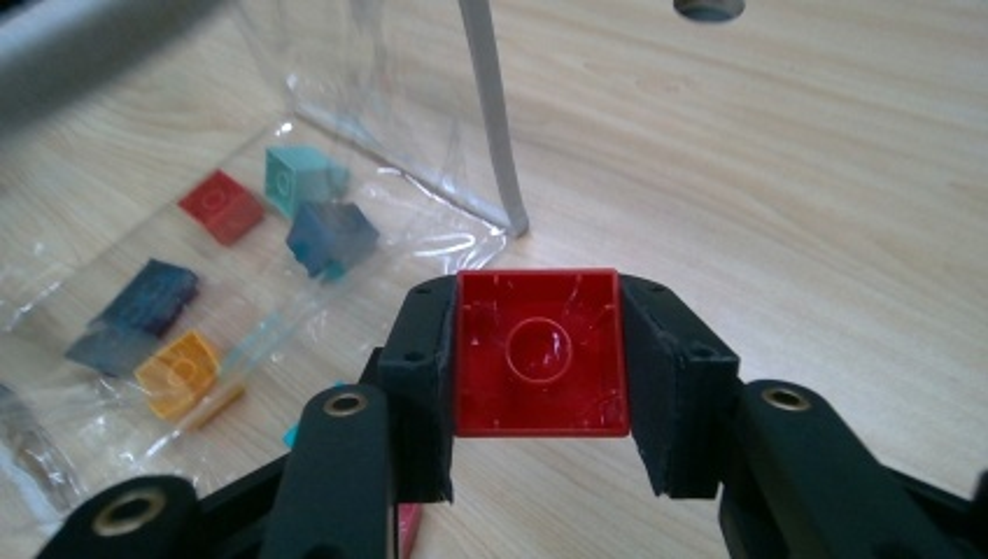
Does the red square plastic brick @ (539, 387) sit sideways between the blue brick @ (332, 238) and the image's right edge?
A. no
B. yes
B. yes

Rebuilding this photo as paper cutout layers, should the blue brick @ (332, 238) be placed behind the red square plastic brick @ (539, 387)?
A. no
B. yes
B. yes

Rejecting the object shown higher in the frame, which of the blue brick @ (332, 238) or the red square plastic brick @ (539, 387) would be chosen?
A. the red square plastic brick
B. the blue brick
A. the red square plastic brick

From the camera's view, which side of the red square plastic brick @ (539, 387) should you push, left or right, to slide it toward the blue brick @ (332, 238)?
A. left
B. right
B. right

